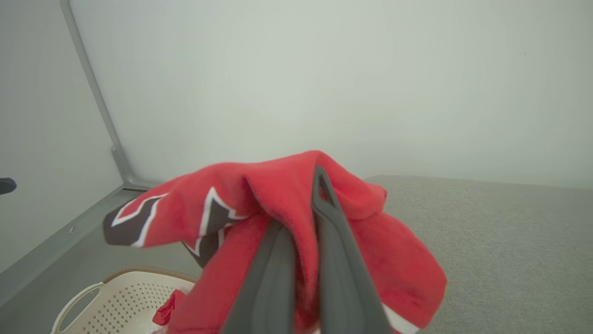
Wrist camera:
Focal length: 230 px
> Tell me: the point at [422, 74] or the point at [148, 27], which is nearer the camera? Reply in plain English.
The nearer one is the point at [422, 74].
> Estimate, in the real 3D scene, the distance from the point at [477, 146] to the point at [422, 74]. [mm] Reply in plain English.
Approximately 271mm.
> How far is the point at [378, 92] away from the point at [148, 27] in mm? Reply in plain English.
I get 748mm.
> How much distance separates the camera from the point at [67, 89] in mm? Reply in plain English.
It's 774mm away.
